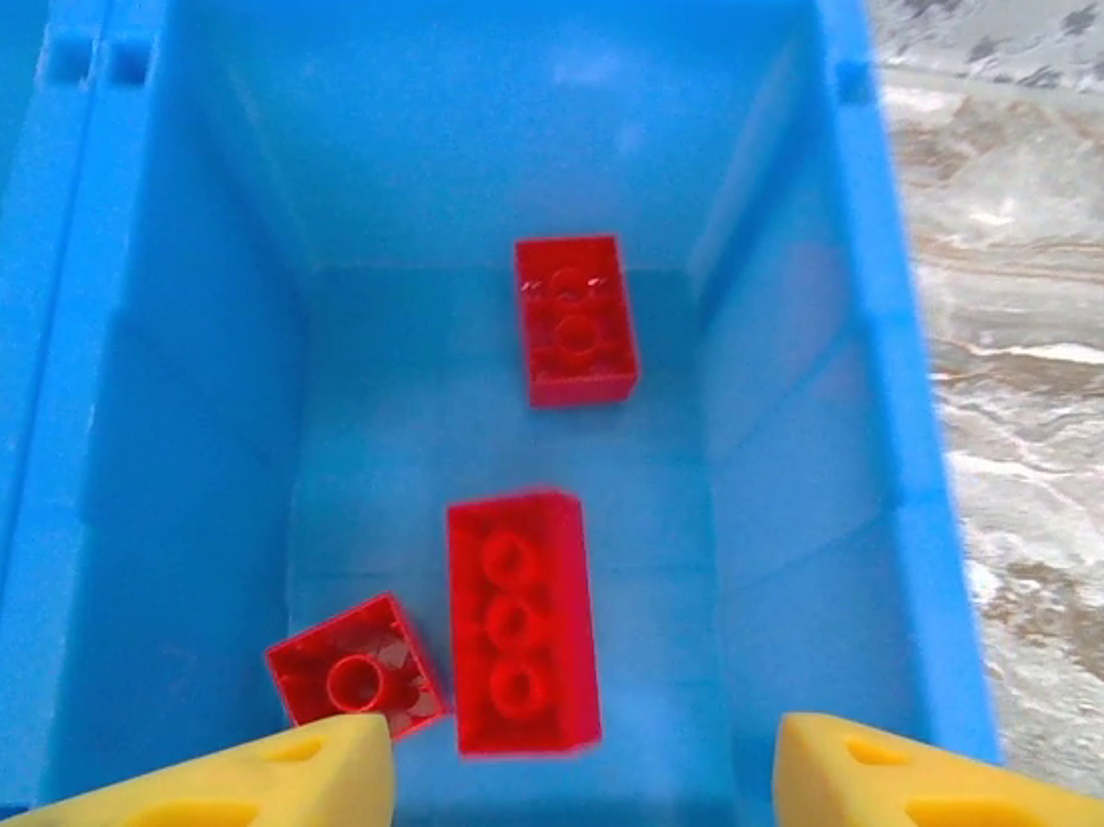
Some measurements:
Prompt: Taking x to grow rightward, would the offset dx = x_centre - x_object for the blue tray located at (284, 376) be positive or negative?
Response: positive

Prompt: In standard image coordinates, is the x value of the blue tray located at (284, 376) less than half the image width?
Response: yes

